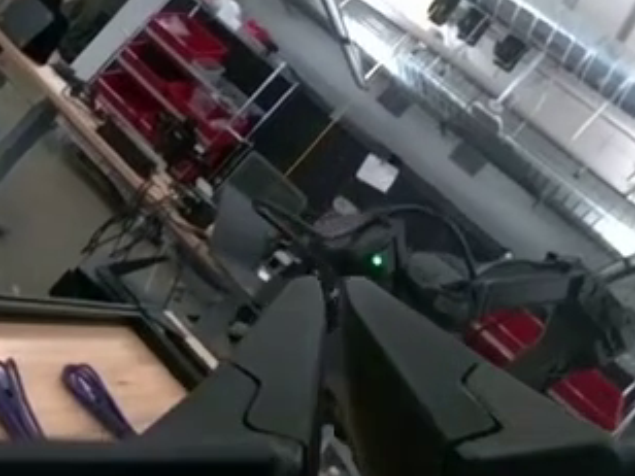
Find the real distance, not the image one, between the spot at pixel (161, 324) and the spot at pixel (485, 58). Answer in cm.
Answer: roughly 430.9 cm
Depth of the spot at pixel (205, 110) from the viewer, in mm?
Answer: roughly 5351 mm
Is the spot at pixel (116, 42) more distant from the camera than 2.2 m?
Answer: yes
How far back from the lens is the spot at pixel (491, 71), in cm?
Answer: roughly 467.6 cm
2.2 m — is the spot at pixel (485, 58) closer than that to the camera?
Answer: no
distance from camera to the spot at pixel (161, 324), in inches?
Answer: roughly 33.8 in
